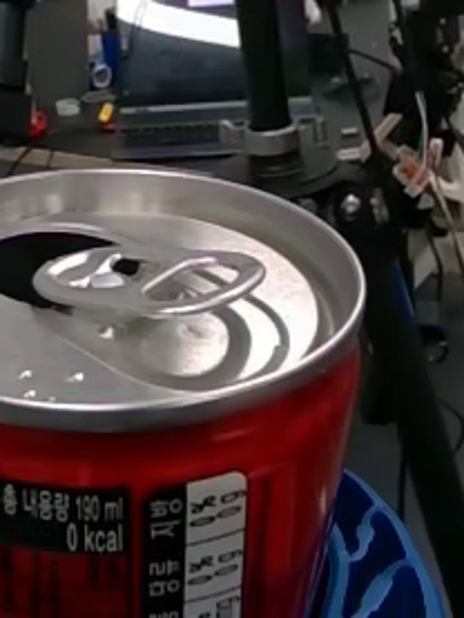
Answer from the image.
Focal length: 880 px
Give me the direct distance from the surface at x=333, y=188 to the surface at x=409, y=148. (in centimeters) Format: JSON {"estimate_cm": 6.4}
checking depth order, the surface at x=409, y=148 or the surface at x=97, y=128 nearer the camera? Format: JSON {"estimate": "surface at x=409, y=148"}
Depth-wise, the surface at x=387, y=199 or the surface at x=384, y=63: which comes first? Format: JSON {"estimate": "surface at x=387, y=199"}
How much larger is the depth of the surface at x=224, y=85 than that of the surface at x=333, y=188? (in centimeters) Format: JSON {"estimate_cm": 94.0}
